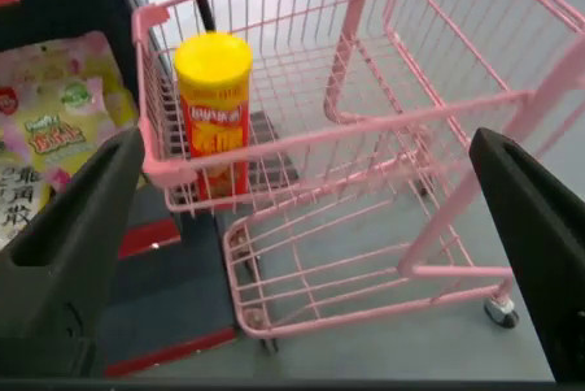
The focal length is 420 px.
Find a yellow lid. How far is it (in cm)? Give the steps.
Pixel: (214, 55)
Edge pixels: (175, 60), (252, 60)
Apparent size = 252 - 175 = 77 px
True size ≈ 6.6 cm
Depth = focal length × true size / apparent size = 420 × 6.6 / 77 = 36.0 cm
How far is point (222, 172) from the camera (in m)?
0.45
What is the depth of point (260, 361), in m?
0.97
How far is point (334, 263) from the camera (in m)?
1.09
